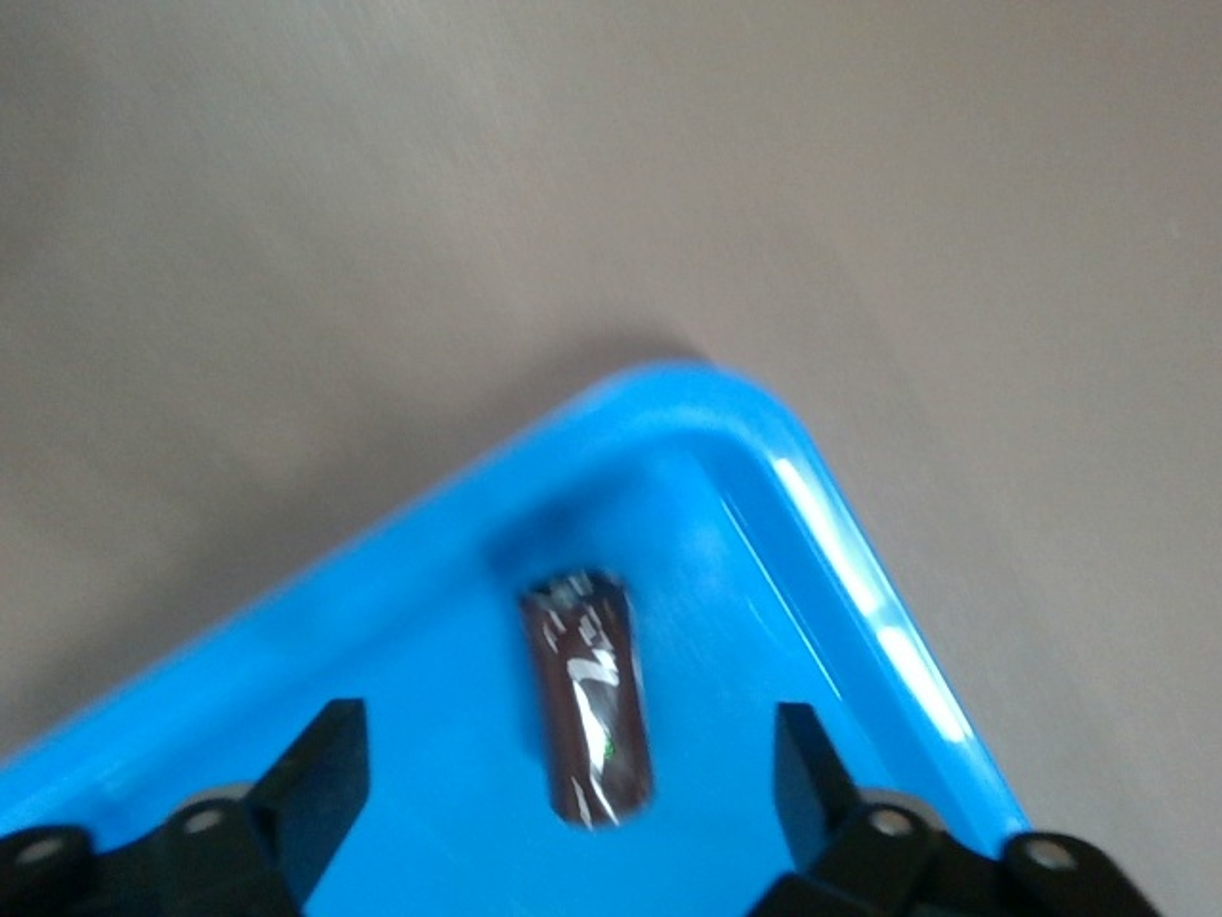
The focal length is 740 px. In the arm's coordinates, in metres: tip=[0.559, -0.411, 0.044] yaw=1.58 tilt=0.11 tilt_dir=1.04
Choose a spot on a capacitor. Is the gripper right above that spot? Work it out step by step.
Capacitor: at (589, 696)
Spot straight below the gripper: (567, 698)
Gap right in the image ~ 0.005 m
Gap up in the image ~ 0.000 m
Image right, in the arm's axes = (cos(yaw), sin(yaw)) = (cos(1.58), sin(1.58)) = (-0.009, 1.000)
Image up, in the arm's axes = (-sin(yaw), cos(yaw)) = (-1.000, -0.009)
Move = gap right * image right + gap up * image up = 0.005 * (-0.009, 1.000) + 0.000 * (-1.000, -0.009) = (0.000, 0.005) m
Target = tip + move = (0.559, -0.411) + (0.000, 0.005) = (0.559, -0.406) m
Length of the move = sqrt(0.000**2 + 0.005**2) = 0.005 m
Lined up (within 0.02 m)? 0.005 < 0.02, so yes
